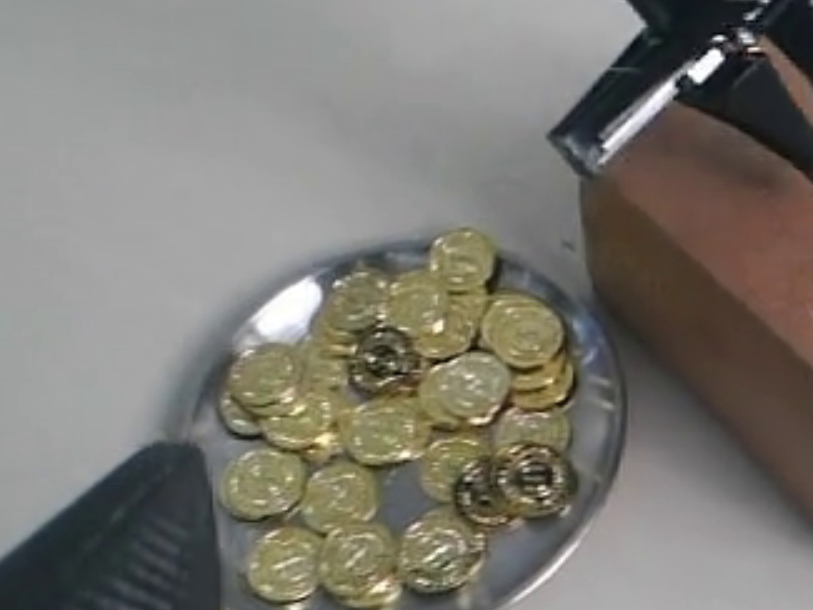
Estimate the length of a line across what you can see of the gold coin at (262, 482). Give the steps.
True size ≈ 3.1 cm
Edge pixels: (262, 448), (262, 518)
Apparent size = 518 − 448 = 70 px
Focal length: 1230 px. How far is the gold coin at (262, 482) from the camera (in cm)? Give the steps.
Depth = focal length × true size / apparent size = 1230 × 3.1 / 70 = 54.5 cm
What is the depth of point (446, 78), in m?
0.714
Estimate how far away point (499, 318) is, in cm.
58.6
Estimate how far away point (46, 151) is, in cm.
71.2
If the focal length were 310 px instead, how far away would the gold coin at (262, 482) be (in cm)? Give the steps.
Depth = focal length × true size / apparent size = 310 × 3.1 / 70 = 13.7 cm
